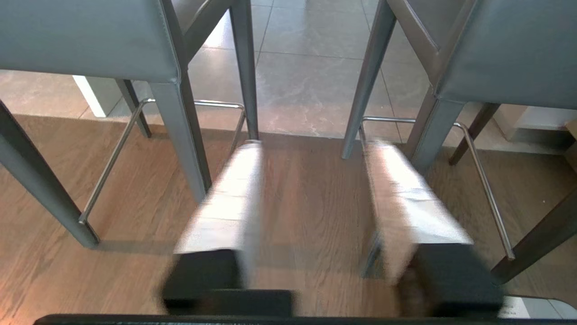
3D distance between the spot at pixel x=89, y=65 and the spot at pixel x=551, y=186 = 132.7 centimetres.
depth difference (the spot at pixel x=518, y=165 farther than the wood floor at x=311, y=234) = 20.6 centimetres.
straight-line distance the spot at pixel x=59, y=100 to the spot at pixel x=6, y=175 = 37.8 centimetres.
